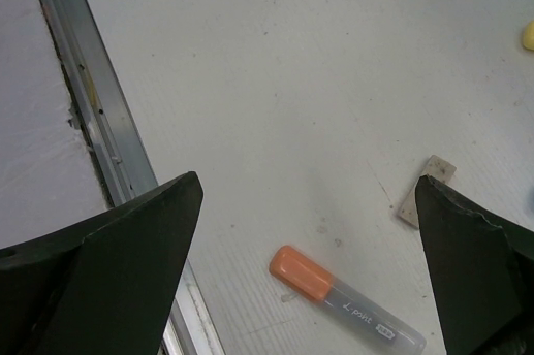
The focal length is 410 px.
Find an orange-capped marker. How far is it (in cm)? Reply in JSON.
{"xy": [345, 304], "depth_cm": 27.4}
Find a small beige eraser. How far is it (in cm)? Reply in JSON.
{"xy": [439, 168], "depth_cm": 30.2}
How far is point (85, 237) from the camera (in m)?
0.09
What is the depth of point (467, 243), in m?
0.10
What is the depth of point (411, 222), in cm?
29.2
